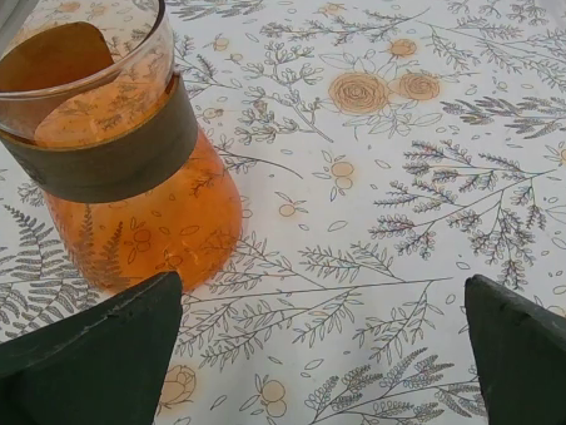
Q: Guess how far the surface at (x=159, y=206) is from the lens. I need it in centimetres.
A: I'd say 20.3 cm.
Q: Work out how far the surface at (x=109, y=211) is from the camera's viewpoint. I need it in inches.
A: It's roughly 7.7 in from the lens.
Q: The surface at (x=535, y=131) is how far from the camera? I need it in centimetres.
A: Looks like 29.4 cm.
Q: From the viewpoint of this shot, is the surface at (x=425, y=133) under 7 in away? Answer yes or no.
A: No
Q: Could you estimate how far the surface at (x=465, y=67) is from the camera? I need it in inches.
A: The depth is 12.9 in.
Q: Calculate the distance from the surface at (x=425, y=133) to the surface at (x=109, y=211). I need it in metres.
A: About 0.192 m.
